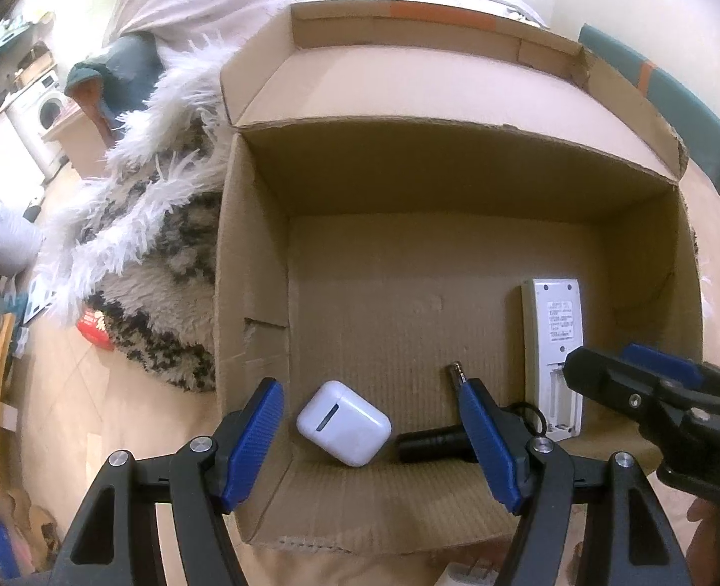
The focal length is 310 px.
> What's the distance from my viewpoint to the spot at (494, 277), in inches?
Approx. 8.3 in.
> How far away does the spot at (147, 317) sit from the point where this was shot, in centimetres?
Approx. 16.9 cm.
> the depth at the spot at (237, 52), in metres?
Approx. 0.111 m.
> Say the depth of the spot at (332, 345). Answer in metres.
Approx. 0.205 m.
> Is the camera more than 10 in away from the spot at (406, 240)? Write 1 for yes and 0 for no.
0
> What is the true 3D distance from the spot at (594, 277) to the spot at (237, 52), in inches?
Approx. 11.8 in.
